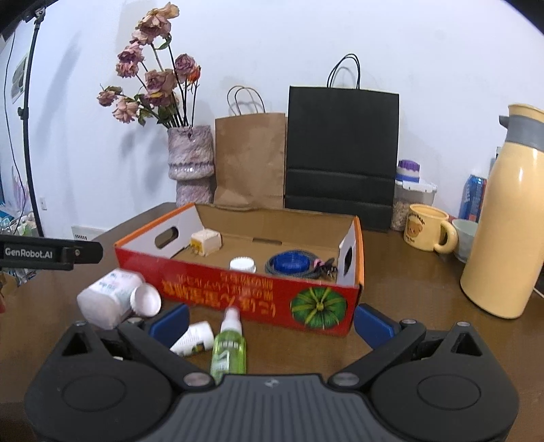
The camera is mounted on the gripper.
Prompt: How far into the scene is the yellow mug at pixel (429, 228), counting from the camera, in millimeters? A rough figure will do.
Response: Roughly 448 mm.

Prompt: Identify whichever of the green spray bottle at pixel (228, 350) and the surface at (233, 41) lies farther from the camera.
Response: The surface at (233, 41), I'd say.

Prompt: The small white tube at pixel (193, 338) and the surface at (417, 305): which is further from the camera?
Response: The surface at (417, 305), I'd say.

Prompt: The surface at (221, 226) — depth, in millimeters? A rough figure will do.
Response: 512 mm, roughly.

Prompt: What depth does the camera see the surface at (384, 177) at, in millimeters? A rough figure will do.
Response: The camera is 512 mm from the surface at (384, 177).

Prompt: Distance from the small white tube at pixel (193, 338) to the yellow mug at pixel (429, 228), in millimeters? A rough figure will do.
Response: Somewhere around 472 mm.

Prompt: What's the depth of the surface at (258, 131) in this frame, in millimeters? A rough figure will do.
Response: About 600 mm from the camera.

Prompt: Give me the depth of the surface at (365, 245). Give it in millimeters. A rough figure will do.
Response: The surface at (365, 245) sits about 489 mm away.

